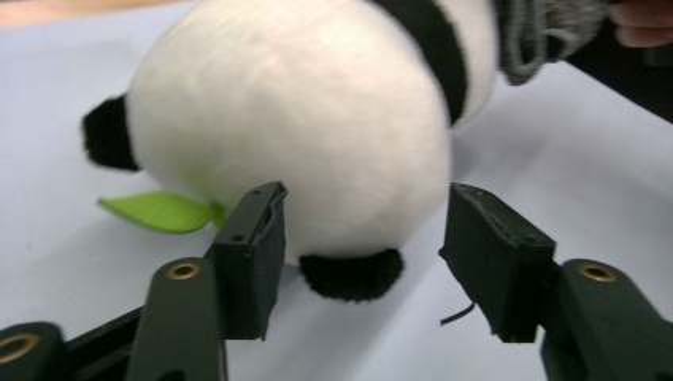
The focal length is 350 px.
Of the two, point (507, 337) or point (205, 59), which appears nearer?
point (507, 337)

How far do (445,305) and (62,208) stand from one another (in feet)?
0.68

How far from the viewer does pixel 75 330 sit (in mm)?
141

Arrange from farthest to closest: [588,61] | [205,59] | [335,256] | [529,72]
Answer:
[588,61] > [529,72] > [335,256] > [205,59]

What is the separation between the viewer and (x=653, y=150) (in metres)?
0.37

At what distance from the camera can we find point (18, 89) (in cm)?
20.5

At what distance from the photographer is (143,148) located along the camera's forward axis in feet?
0.42

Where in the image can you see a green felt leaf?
(159,210)

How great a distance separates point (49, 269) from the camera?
0.499 feet

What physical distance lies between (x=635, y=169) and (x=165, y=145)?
417mm

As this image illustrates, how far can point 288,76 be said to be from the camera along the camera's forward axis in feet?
0.37

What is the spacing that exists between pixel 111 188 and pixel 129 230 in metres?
0.03

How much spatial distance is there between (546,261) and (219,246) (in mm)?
66

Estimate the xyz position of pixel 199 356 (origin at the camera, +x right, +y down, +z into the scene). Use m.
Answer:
(-0.020, 0.024, 0.050)

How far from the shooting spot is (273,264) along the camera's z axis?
0.279 feet

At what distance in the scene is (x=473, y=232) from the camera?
84mm

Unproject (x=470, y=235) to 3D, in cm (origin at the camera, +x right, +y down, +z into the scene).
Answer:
(3.3, 1.1, 8.5)

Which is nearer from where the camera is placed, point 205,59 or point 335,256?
point 205,59
